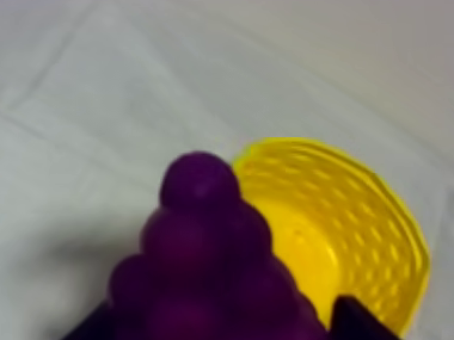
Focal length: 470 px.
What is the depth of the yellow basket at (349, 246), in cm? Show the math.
True size ≈ 18.0 cm
Opposite edges: (277, 139), (407, 327)
Size in the image = √((407 - 277)² + (327 - 139)²) = 229 px
Distance = focal length · true size / size in the image = 470 · 18.0 / 229 = 36.9 cm
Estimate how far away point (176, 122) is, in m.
0.428
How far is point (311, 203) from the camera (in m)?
0.402
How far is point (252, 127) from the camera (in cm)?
44.8
